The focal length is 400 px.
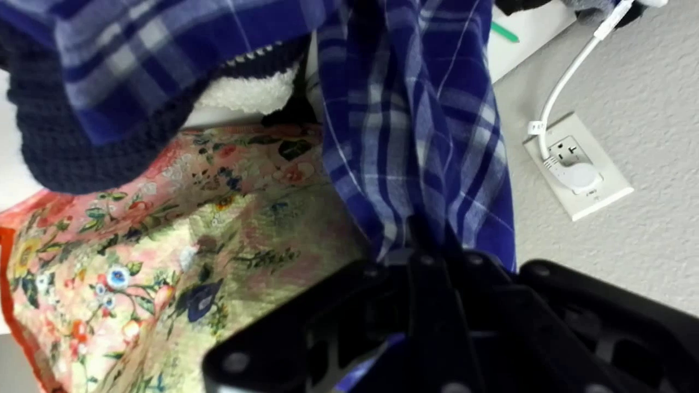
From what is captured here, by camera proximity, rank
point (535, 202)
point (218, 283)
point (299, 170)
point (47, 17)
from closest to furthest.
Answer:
point (47, 17) → point (218, 283) → point (299, 170) → point (535, 202)

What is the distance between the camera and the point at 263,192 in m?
0.322

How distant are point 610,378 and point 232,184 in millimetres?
314

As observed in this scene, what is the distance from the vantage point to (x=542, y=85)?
0.507m

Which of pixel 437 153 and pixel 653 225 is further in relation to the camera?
pixel 653 225

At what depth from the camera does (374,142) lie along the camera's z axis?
0.566ft

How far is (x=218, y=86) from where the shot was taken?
29.9cm

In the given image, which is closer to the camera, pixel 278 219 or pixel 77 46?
pixel 77 46

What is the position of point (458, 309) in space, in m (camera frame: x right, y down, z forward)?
(0.025, 0.027, 0.096)

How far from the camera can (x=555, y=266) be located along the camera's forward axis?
0.395ft

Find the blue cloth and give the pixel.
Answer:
[412,136]

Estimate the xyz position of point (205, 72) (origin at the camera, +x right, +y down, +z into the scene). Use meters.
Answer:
(-0.053, -0.045, 0.145)

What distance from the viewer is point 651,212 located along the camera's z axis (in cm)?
41.8

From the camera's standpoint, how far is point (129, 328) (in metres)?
0.279

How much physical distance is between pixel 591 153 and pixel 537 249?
126 millimetres

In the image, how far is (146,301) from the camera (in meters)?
0.277

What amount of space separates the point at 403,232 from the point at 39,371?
37.4cm

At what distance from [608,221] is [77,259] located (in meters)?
0.512
